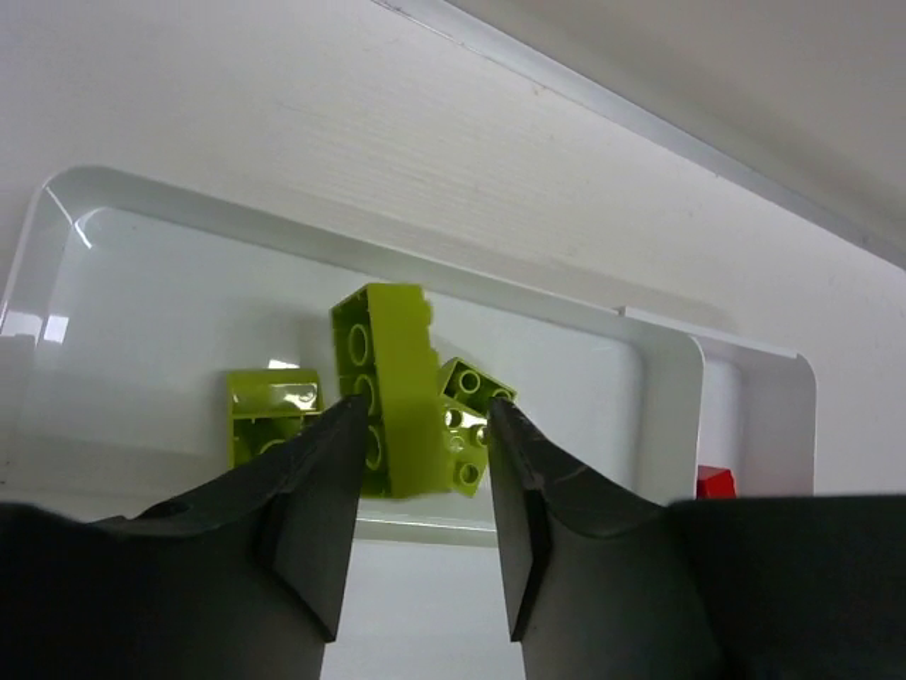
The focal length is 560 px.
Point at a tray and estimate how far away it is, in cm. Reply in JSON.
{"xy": [149, 289], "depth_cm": 19.4}
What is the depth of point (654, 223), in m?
0.30
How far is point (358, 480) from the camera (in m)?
0.14
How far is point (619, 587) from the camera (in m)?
0.05
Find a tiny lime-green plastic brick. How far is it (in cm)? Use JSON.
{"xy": [382, 343], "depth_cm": 16.6}
